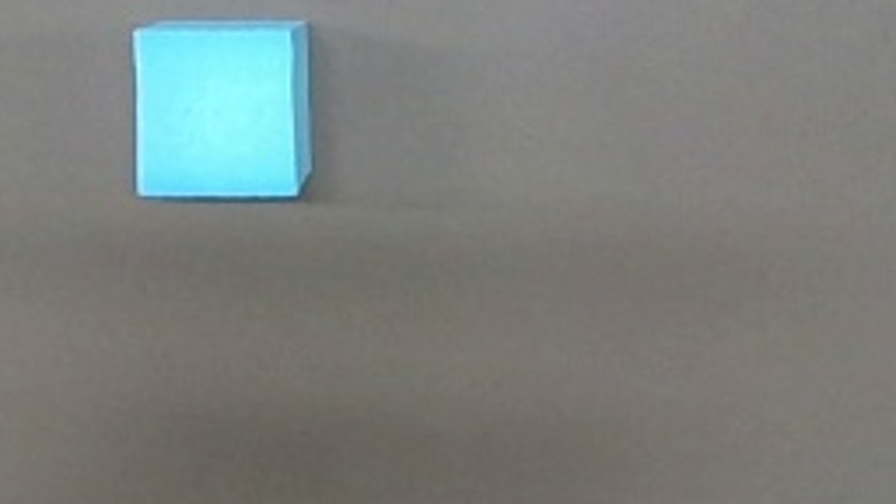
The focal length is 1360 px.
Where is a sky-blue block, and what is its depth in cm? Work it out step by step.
Location: (218, 82)
Opposite edges: (222, 22), (222, 197)
Apparent size = 197 − 22 = 175 px
True size ≈ 6.4 cm
Depth = focal length × true size ÷ apparent size = 1360 × 6.4 ÷ 175 = 49.7 cm
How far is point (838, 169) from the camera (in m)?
0.558
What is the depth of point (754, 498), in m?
0.589
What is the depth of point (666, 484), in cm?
58.9
